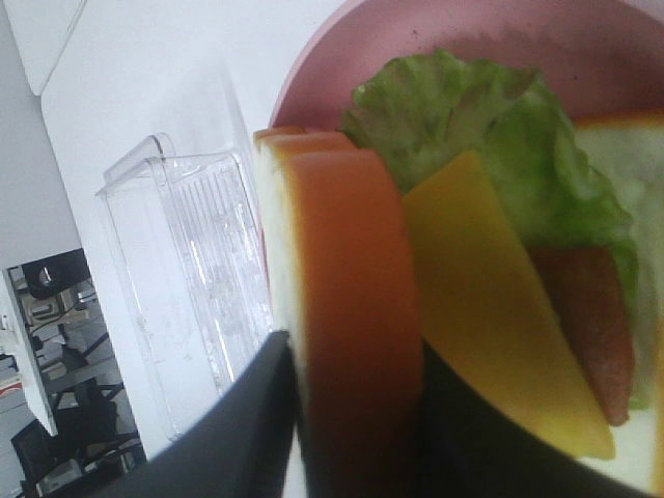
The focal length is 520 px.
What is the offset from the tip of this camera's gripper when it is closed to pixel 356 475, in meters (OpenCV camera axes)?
(0.004, 0.009, -0.035)

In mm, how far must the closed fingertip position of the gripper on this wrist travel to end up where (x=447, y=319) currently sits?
47

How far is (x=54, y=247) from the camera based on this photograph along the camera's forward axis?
0.656 m

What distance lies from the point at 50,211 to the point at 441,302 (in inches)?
25.06

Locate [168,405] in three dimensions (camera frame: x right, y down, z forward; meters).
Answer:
(-0.121, 0.130, 0.387)

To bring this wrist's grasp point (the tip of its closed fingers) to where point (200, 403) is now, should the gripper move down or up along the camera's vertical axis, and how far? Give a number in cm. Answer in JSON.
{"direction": "down", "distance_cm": 10.7}

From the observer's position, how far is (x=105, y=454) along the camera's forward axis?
245.1cm

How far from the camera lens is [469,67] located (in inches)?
5.29

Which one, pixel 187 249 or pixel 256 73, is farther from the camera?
pixel 187 249

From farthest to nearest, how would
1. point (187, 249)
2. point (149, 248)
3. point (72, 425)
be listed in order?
1. point (72, 425)
2. point (149, 248)
3. point (187, 249)

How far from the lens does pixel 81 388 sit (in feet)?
8.665

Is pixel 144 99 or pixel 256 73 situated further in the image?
pixel 144 99

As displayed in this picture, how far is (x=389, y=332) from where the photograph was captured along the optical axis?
0.083m

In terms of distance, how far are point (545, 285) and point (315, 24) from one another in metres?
0.149

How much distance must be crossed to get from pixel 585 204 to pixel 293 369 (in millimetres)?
74

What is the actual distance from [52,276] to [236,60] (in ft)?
4.260

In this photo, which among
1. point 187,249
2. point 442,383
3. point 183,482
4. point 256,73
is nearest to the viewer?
point 183,482

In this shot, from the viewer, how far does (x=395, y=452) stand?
86mm

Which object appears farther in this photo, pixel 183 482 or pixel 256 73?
pixel 256 73

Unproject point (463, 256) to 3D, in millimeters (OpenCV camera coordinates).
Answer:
(36, 7, 144)

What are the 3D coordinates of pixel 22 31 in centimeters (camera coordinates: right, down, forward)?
(-35.8, -22.9, 60.5)

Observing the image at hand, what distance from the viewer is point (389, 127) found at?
6.46 inches

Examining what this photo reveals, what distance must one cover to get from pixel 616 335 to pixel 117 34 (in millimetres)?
388

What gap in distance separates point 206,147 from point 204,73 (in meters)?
0.045

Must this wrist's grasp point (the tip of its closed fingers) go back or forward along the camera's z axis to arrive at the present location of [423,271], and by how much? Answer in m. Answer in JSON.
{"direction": "forward", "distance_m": 0.035}

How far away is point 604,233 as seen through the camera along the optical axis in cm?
11.5

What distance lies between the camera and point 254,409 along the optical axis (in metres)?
0.083
